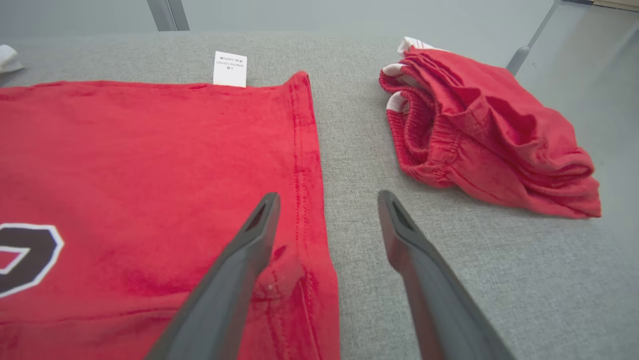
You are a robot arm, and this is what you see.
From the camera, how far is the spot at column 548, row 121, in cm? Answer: About 18.5cm.
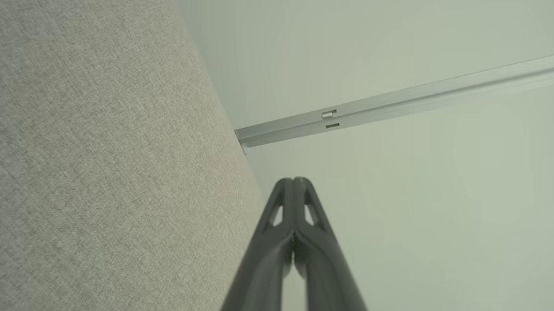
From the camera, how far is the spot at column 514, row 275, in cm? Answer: About 97.7cm.
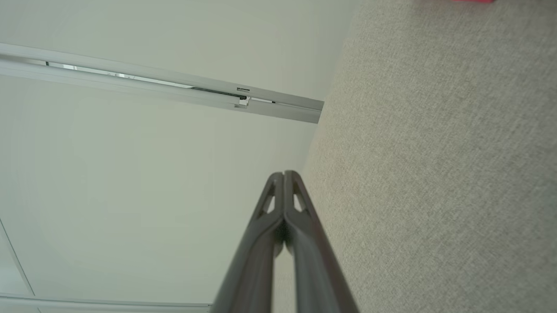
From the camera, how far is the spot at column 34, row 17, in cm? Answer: About 59.8cm.
